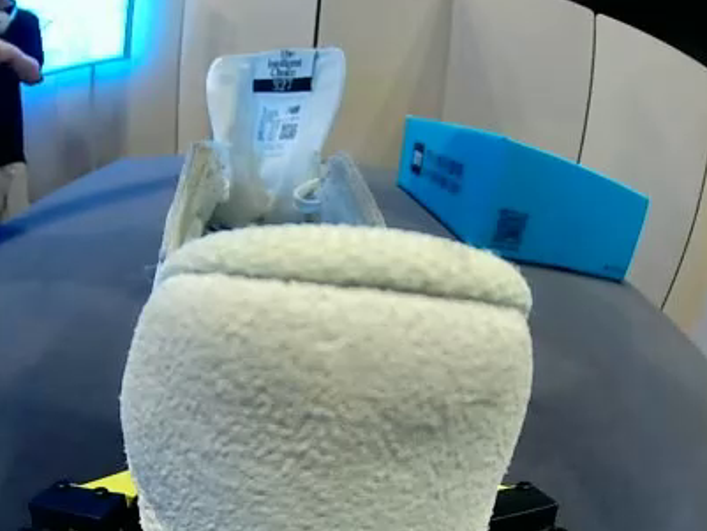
Prompt: the camera and the shoe at (327,427) more than 9 cm apart?
[A] Yes
[B] No
Response: B

Prompt: Checking: how far is the spot at pixel (526,507) from my camera right now?
[A] 7 cm
[B] 12 cm
[C] 21 cm
Response: A

Prompt: Please tell me the depth of the spot at pixel (561,244) as seen from the camera.
[A] 27 cm
[B] 43 cm
Response: B

Prompt: How far into the scene is the spot at pixel (80,60), counting from the camera?
[A] 263 cm
[B] 68 cm
[C] 134 cm
Response: C

Prompt: Is it the spot at pixel (473,90) or the spot at pixel (119,417) that's closer to the camera?
[A] the spot at pixel (119,417)
[B] the spot at pixel (473,90)
Response: A

Prompt: Pick the nearer of the spot at pixel (260,18) and the spot at pixel (552,112).
[A] the spot at pixel (260,18)
[B] the spot at pixel (552,112)
Response: A

Prompt: What's the distance between the spot at pixel (80,60) and the shoe at (327,427)?
[A] 76 cm
[B] 220 cm
[C] 129 cm
Response: B

